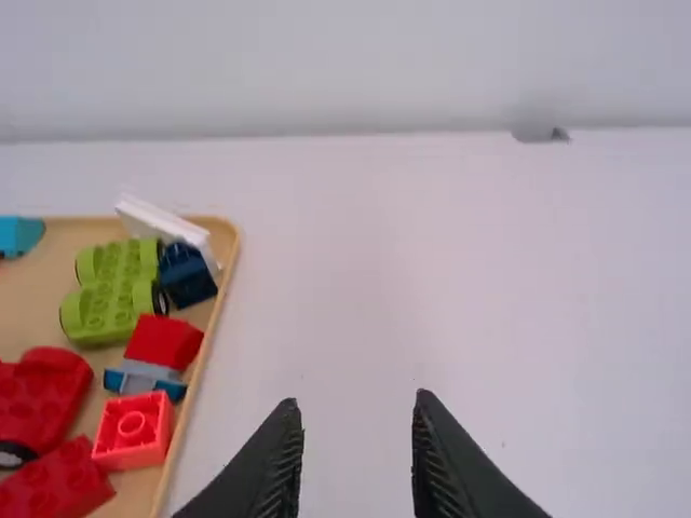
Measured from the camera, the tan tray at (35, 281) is 32.9 centimeters away.
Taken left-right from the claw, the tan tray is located 25.2 centimeters to the left.
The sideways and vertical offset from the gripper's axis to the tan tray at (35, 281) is 25.2 centimeters to the left and 8.5 centimeters down.
